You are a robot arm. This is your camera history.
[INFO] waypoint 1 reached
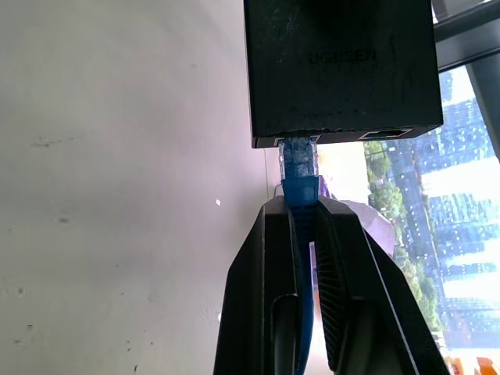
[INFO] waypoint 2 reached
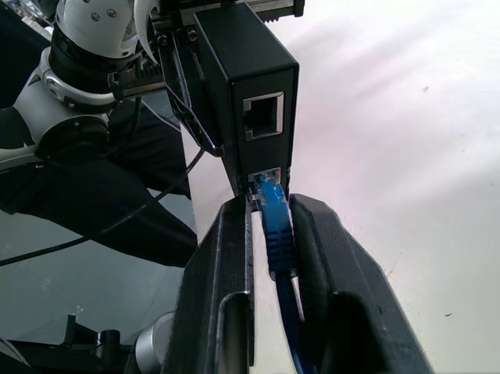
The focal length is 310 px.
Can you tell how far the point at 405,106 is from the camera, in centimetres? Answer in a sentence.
The estimated depth of the point at 405,106 from the camera is 24.7 centimetres.
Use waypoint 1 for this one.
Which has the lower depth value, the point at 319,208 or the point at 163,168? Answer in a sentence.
Of the point at 319,208 and the point at 163,168, nearest the camera position is the point at 319,208.
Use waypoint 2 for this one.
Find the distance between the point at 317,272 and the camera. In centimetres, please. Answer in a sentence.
The picture puts the point at 317,272 at a depth of 6.4 centimetres.
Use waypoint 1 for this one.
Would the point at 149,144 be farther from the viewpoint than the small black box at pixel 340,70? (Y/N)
Y
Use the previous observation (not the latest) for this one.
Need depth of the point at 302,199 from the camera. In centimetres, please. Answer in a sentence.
The picture puts the point at 302,199 at a depth of 8.7 centimetres.
